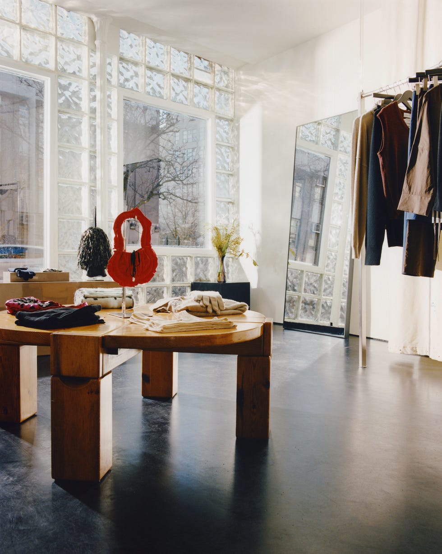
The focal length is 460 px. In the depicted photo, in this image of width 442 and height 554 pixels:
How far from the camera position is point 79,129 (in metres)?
4.84

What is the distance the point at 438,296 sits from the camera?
12.1 feet

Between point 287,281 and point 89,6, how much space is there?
3641 millimetres

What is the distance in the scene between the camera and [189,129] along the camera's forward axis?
5969 millimetres

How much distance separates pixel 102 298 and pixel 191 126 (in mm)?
4075

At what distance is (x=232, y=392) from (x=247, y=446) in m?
0.81

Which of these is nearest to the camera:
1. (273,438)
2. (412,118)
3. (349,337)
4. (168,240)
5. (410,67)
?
(273,438)

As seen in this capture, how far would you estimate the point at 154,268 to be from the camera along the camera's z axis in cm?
220

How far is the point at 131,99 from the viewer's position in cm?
536

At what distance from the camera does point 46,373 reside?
322 cm

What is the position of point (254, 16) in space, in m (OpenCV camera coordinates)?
(0.36, -2.80, 4.92)

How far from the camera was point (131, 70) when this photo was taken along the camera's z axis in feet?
17.4

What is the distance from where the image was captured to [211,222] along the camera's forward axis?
20.3 feet

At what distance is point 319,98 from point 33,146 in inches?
127

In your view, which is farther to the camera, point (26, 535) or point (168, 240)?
point (168, 240)

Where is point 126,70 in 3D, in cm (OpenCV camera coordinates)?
(-109, -238, 526)

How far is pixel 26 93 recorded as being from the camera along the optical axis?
4.53 meters

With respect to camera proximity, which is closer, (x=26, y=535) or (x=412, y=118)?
(x=26, y=535)

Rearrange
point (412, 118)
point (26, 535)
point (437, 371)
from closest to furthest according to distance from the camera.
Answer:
point (26, 535) → point (412, 118) → point (437, 371)

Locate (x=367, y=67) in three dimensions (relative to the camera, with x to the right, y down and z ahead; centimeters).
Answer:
(153, -218, 477)

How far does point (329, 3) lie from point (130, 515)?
4.96 m

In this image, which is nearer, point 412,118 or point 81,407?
point 81,407

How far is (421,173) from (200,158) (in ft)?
12.5
